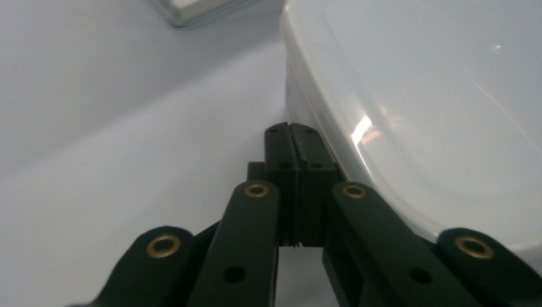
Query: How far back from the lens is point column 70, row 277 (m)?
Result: 0.118 metres or so.
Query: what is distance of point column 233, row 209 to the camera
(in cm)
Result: Estimated at 7.1 centimetres.
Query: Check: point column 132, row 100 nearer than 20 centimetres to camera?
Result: Yes
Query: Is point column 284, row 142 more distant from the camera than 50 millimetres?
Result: Yes
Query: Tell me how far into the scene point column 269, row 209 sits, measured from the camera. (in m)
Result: 0.072 metres.
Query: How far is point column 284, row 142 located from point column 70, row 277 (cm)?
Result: My estimate is 10.7 centimetres.
